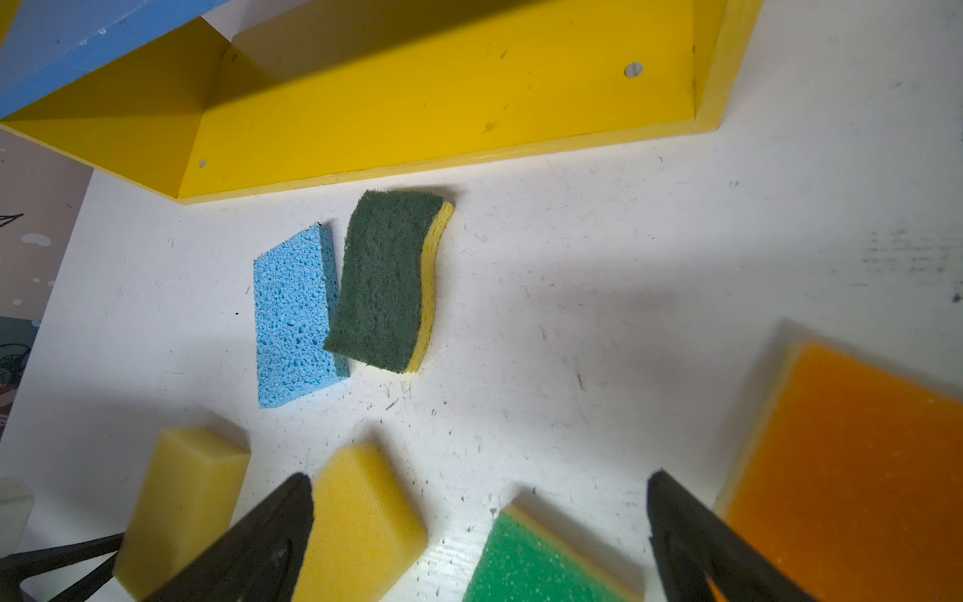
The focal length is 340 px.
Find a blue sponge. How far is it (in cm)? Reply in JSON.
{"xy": [296, 281], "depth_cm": 26.5}
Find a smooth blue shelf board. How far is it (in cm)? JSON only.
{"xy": [88, 23], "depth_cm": 17.8}
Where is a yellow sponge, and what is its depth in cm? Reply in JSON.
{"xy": [369, 536], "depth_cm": 18.0}
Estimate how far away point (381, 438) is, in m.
0.221
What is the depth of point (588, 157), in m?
0.208
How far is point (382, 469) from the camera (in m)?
0.205
